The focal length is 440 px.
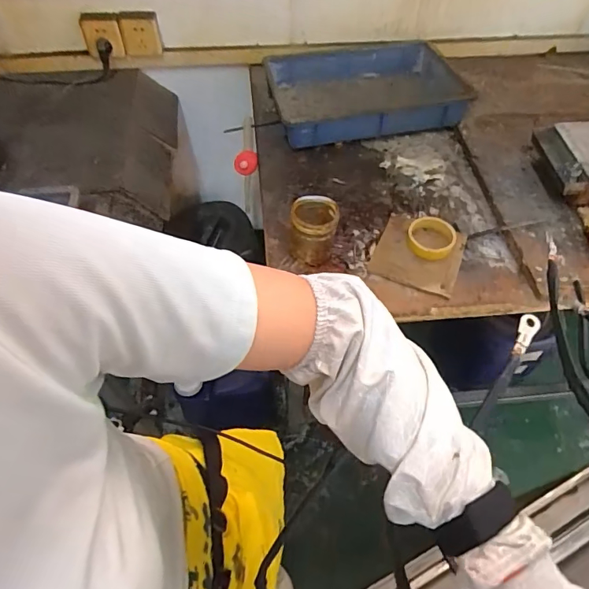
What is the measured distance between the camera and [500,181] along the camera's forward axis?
96.9cm

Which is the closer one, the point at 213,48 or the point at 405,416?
the point at 405,416

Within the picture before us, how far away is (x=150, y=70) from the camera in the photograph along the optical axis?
47.36 inches

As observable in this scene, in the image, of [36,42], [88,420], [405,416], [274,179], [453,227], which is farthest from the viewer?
[36,42]

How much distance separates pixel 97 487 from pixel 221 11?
1190mm

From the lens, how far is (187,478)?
0.425 metres

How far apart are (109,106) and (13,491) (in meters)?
1.134

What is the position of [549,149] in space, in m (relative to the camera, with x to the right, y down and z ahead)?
(0.513, -0.292, 0.895)

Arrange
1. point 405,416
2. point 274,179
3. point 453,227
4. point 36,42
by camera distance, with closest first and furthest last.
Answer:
point 405,416 < point 453,227 < point 274,179 < point 36,42

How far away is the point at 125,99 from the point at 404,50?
2.368 feet

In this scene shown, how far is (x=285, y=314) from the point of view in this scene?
0.297 metres

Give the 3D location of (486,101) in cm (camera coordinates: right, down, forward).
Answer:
(49.1, -49.5, 113.8)

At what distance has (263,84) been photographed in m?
1.162

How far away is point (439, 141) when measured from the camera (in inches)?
42.07

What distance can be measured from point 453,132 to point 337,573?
1223 millimetres

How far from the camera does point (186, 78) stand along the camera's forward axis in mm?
1225

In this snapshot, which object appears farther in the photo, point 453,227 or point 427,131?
point 427,131

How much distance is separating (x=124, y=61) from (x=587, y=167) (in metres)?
1.096

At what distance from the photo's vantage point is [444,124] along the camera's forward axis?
3.458 ft

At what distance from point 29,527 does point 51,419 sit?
4.4 centimetres

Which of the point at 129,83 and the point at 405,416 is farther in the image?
the point at 129,83

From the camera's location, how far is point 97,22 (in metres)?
1.062

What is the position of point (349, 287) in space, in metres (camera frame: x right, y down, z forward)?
(0.039, -0.005, 0.320)
